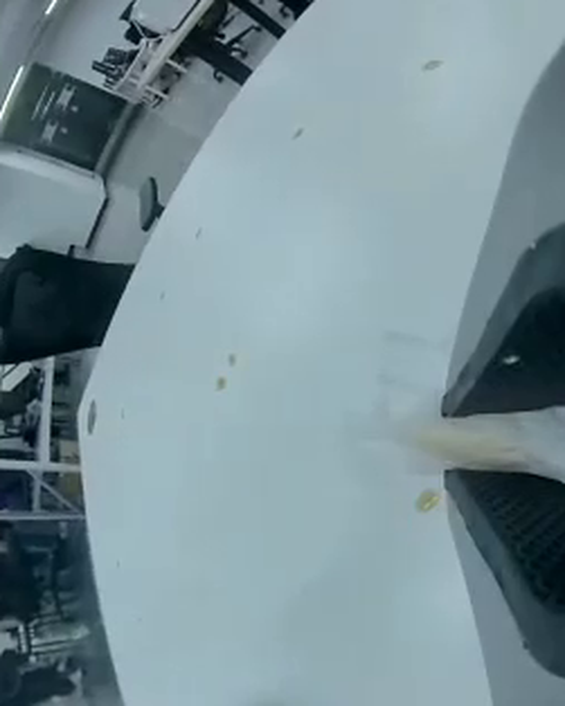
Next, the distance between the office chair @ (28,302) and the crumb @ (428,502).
Best guess: 101.9 centimetres.
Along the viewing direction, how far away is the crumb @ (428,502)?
12.1 centimetres from the camera.
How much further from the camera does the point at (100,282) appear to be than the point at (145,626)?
That's about 65.1 centimetres.
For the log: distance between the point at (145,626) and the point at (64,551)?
Around 347.3 centimetres, point to point.
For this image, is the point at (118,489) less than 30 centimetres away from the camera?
no
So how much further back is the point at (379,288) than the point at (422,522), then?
5.1 centimetres.
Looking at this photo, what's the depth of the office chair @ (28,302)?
It's roughly 80.1 centimetres from the lens.
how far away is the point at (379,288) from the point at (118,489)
Best guess: 37.7 centimetres.
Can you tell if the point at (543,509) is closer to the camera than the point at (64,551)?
yes
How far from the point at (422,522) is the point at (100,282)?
Roughly 101.3 centimetres.
